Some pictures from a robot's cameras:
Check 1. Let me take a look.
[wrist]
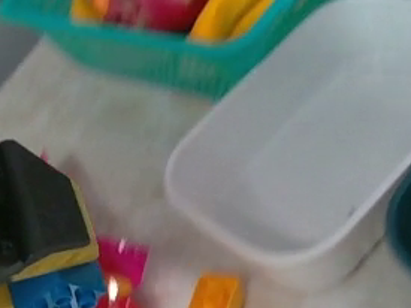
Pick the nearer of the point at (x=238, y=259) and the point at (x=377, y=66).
point at (x=238, y=259)
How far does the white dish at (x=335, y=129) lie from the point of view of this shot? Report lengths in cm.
49.6
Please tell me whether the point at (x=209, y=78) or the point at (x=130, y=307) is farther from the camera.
point at (x=209, y=78)
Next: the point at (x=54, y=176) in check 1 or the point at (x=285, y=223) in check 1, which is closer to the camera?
point at (x=54, y=176) in check 1
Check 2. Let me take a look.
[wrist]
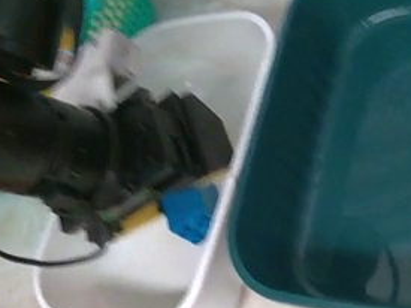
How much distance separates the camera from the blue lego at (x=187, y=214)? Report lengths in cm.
41.9
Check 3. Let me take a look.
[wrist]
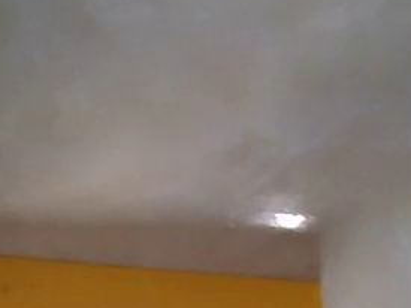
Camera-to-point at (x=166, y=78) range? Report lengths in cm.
9.4
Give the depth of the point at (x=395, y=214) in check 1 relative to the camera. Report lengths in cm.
34.5
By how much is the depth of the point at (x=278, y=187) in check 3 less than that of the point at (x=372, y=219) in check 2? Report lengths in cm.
27.0
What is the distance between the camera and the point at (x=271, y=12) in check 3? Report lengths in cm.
8.8
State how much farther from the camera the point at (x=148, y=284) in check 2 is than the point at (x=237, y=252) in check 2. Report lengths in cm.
11.3
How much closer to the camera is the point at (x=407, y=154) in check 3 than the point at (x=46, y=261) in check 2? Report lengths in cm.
35.1
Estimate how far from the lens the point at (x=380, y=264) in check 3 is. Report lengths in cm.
10.2
